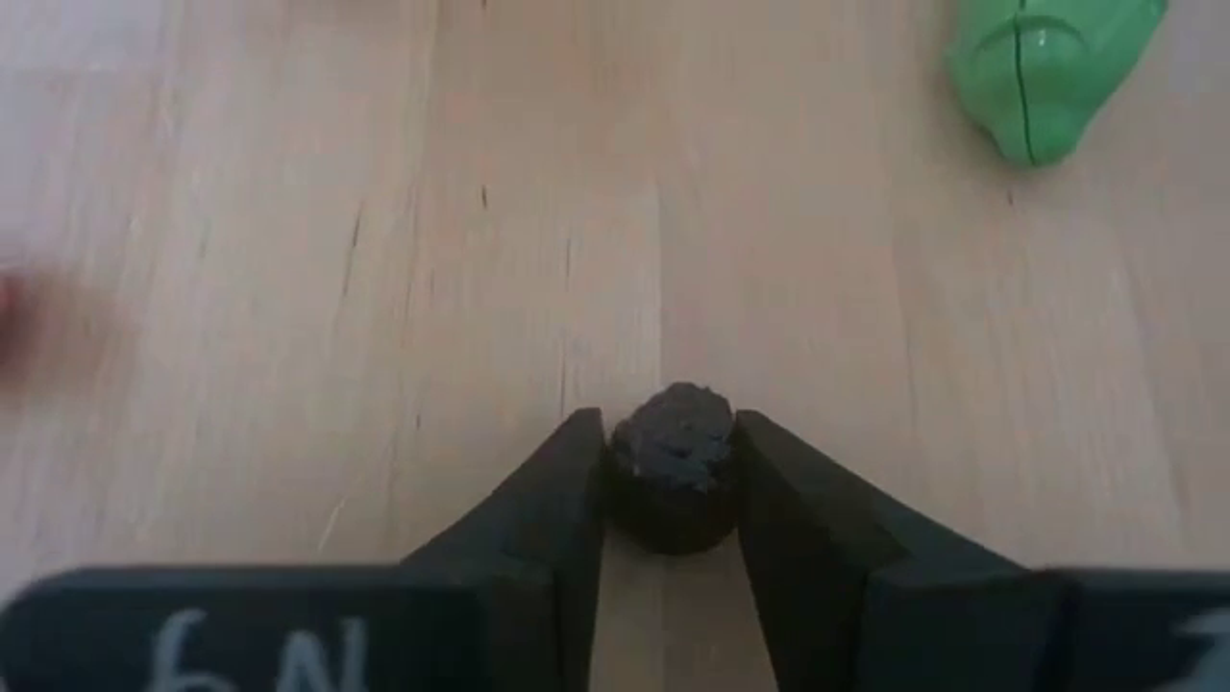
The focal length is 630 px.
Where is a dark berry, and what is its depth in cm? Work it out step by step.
Location: (671, 462)
Edges: (668, 387), (677, 554)
Span in pixels = sqrt((677 - 668)^2 + (554 - 387)^2) = 167 px
Real span ≈ 2.6 cm
Depth = focal length * real span / span in pixels = 630 * 2.6 / 167 = 9.8 cm
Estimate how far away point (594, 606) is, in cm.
8.4
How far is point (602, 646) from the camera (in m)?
0.10
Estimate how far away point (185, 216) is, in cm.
11.6
